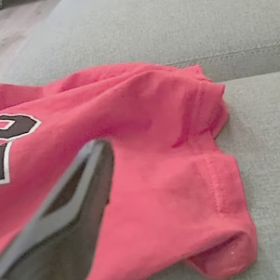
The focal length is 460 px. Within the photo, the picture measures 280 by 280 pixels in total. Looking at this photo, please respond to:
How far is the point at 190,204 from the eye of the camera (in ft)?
0.84

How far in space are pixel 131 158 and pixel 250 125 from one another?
102 millimetres

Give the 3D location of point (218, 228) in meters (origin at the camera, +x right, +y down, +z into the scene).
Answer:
(0.040, 0.044, 0.230)

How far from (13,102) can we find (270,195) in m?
0.22

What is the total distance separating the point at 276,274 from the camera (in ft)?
0.73

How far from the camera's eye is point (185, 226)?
0.24m

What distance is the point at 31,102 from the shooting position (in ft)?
1.24

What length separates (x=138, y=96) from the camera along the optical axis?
320 mm

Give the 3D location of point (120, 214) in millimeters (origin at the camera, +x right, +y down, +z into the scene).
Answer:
(-10, 40, 255)

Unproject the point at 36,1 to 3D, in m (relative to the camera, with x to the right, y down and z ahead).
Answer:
(-0.569, -0.772, 2.611)

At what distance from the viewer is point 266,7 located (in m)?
0.61

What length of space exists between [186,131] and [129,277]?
127 millimetres

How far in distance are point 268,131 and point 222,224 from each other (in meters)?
0.12

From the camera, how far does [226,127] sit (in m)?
0.35

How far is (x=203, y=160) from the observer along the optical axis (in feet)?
0.94

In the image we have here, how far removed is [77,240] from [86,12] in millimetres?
721

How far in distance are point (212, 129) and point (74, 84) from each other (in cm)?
13.4

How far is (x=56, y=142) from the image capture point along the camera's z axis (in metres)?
0.30
